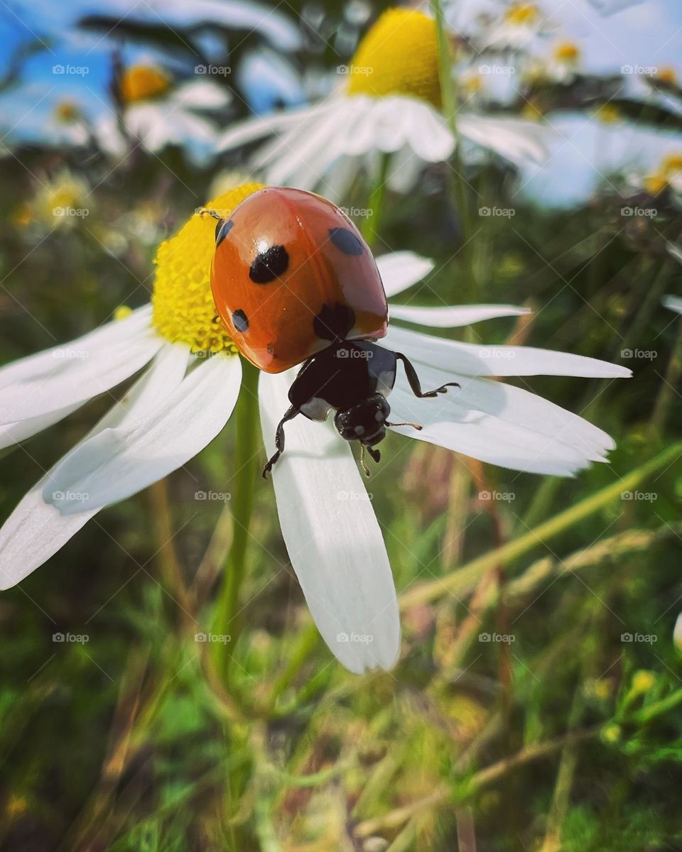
The camera sees the white petal at pixel 331,537 at a depth of 0.028 metres.
The camera is separated from the red ladybug shell by 0.030 metres.
